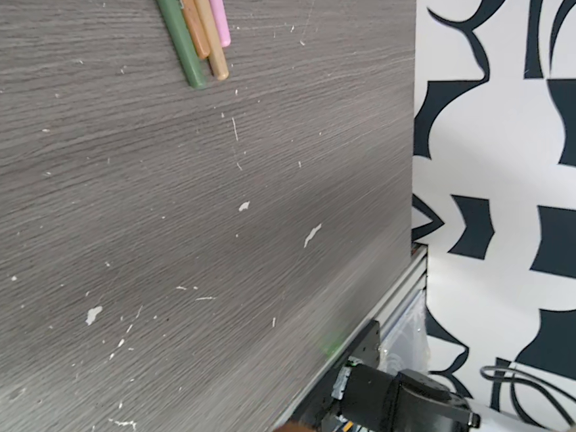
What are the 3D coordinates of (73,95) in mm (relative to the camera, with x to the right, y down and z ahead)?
(-109, -57, 225)

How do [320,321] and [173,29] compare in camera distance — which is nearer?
[173,29]

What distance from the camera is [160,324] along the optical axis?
0.293 m

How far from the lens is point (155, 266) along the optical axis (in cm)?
28.3

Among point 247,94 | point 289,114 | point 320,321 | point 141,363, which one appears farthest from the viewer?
point 320,321

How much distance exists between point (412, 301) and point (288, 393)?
0.346 meters

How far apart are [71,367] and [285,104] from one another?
243 millimetres

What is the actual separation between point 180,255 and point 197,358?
78 millimetres

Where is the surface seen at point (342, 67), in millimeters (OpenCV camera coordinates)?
(55, -141, 447)

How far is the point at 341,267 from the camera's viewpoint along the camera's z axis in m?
0.501

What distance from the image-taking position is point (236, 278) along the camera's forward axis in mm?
353

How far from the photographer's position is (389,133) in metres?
0.562

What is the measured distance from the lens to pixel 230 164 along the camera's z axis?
1.078ft

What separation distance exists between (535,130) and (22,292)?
63.0 centimetres

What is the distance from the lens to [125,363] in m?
0.274

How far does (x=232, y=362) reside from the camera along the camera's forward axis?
361 millimetres

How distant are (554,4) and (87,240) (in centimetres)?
60.3

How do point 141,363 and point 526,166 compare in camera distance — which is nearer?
point 141,363

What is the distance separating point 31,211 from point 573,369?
29.99 inches

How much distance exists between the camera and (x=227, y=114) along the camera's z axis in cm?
32.0

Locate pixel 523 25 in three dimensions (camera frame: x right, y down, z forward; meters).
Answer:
(0.309, -0.233, 0.579)

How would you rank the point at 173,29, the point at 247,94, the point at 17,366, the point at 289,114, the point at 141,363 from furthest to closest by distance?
the point at 289,114, the point at 247,94, the point at 141,363, the point at 173,29, the point at 17,366

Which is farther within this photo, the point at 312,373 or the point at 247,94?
the point at 312,373
